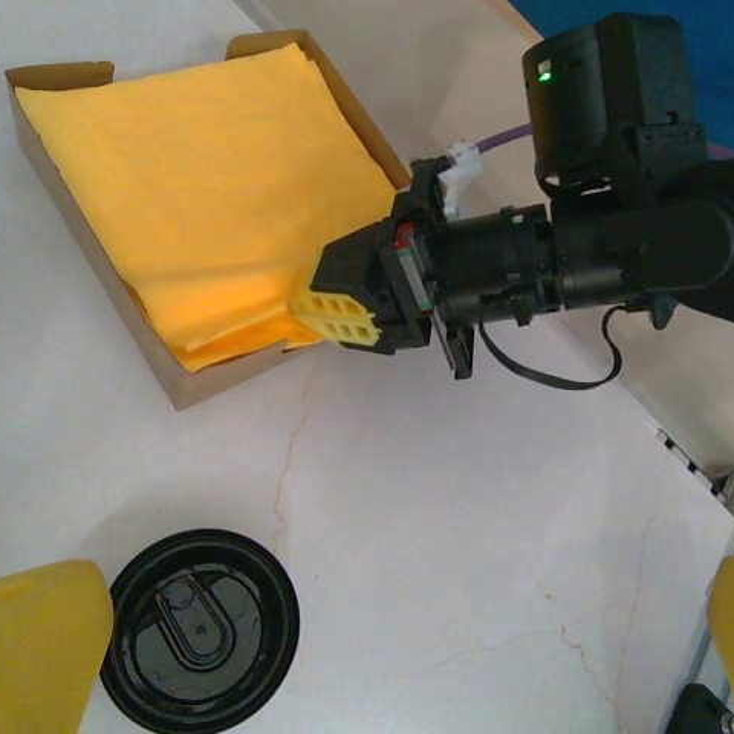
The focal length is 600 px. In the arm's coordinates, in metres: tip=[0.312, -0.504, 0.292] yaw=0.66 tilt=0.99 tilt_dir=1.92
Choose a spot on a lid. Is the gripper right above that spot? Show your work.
Lid: pixel (205, 630)
Going straight down, the gripper lands at: (203, 646)
Offset right in the image: about 0.000 m
Offset up in the image: about 0.006 m
Image right, in the arm's axes = (cos(yaw), sin(yaw)) = (cos(0.66), sin(0.66)) = (0.790, 0.613)
Image up, in the arm's axes = (-sin(yaw), cos(yaw)) = (-0.613, 0.790)
Move = offset right * image right + offset up * image up = 0.000 * (0.790, 0.613) + 0.006 * (-0.613, 0.790) = (-0.004, 0.005) m
New position = tip + move = (0.312, -0.504) + (-0.004, 0.005) = (0.308, -0.499) m
Distance to move = sqrt((-0.004)^2 + 0.005^2) = 0.006 m
Lined up (within 0.02 m)? 0.006 < 0.02, so yes
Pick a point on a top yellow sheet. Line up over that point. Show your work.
Top yellow sheet: pixel (216, 175)
Going straight down, the gripper lands at: (203, 646)
Offset right in the image: about -0.032 m (measured parallel to the ground, though from here the point appears right of the landing spot)
Offset up in the image: about 0.272 m
Image right, in the arm's axes = (cos(yaw), sin(yaw)) = (cos(0.66), sin(0.66)) = (0.790, 0.613)
Image up, in the arm's axes = (-sin(yaw), cos(yaw)) = (-0.613, 0.790)
Move = offset right * image right + offset up * image up = -0.032 * (0.790, 0.613) + 0.272 * (-0.613, 0.790) = (-0.192, 0.195) m
New position = tip + move = (0.312, -0.504) + (-0.192, 0.195) = (0.120, -0.309) m
Distance to move = sqrt((-0.192)^2 + 0.195^2) = 0.274 m
Lined up before the move (within 0.02 m)? 0.274 >= 0.02, so no
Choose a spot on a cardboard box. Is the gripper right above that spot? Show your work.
Cardboard box: pixel (188, 389)
Going straight down, the gripper lands at: (203, 646)
Offset right in the image: about -0.025 m
Offset up in the image: about 0.129 m
Image right, in the arm's axes = (cos(yaw), sin(yaw)) = (cos(0.66), sin(0.66)) = (0.790, 0.613)
Image up, in the arm's axes = (-sin(yaw), cos(yaw)) = (-0.613, 0.790)
Move = offset right * image right + offset up * image up = -0.025 * (0.790, 0.613) + 0.129 * (-0.613, 0.790) = (-0.099, 0.087) m
New position = tip + move = (0.312, -0.504) + (-0.099, 0.087) = (0.213, -0.417) m
Distance to move = sqrt((-0.099)^2 + 0.087^2) = 0.132 m
Lined up (within 0.02 m)? 0.132 >= 0.02, so no
